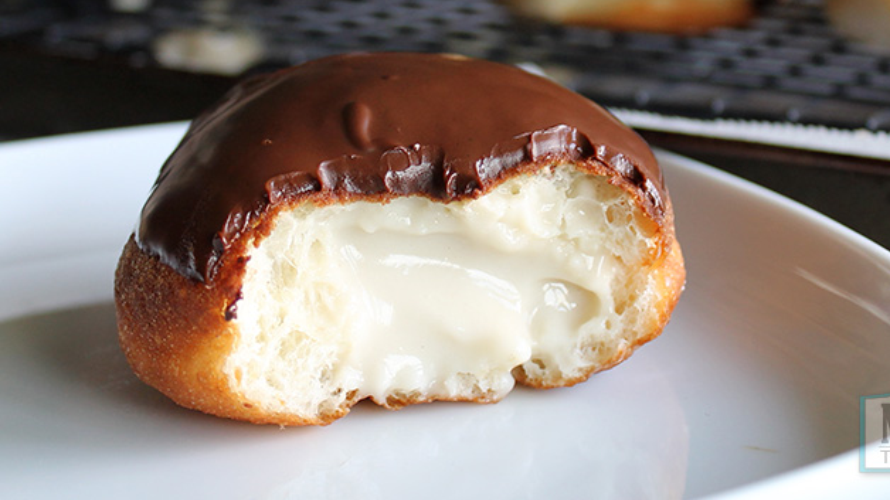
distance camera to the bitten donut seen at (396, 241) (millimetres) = 289
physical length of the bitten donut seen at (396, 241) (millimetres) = 82
